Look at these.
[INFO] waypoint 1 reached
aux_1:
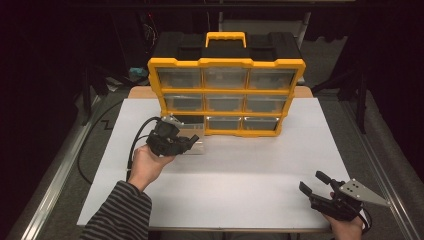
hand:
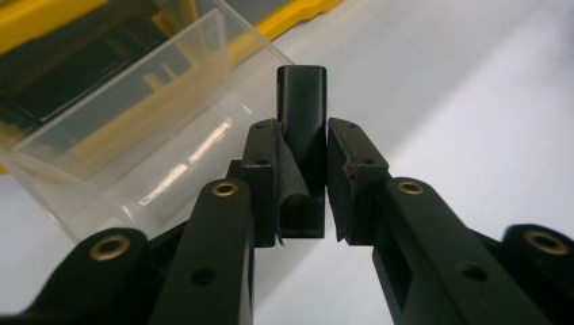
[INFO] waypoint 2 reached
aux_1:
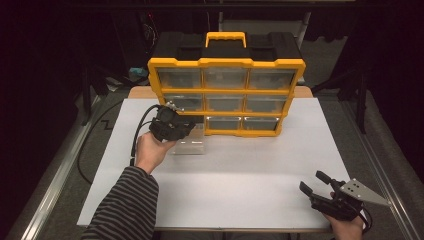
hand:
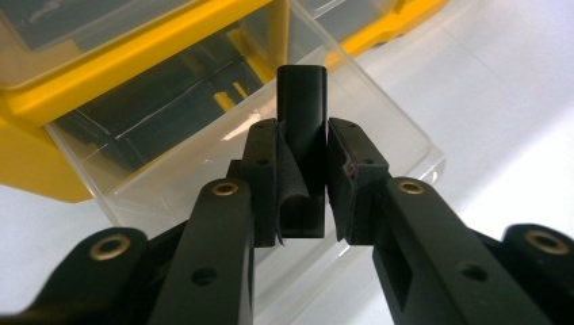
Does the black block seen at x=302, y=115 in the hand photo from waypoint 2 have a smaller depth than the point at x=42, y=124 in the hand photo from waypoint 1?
Yep.
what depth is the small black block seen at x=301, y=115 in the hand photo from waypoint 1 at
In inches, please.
3.9
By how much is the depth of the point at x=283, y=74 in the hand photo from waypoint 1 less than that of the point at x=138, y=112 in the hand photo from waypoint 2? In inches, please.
3.9
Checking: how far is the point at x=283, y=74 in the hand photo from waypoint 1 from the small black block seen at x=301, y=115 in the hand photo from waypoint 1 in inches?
0.6
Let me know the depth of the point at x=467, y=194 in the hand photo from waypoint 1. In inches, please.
9.4
